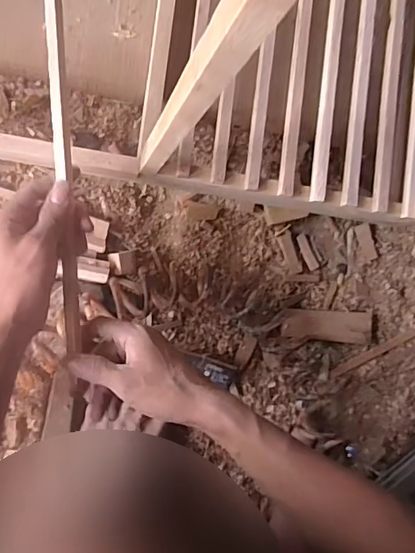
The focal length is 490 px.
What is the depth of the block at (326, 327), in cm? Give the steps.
Edge pixels: (281, 325), (372, 328)
Real span ≈ 11.2 cm
Span in pixels = √((372 − 281)² + (328 − 325)²) = 91 px
Depth = focal length × real span ÷ span in pixels = 490 × 11.2 ÷ 91 = 60.3 cm
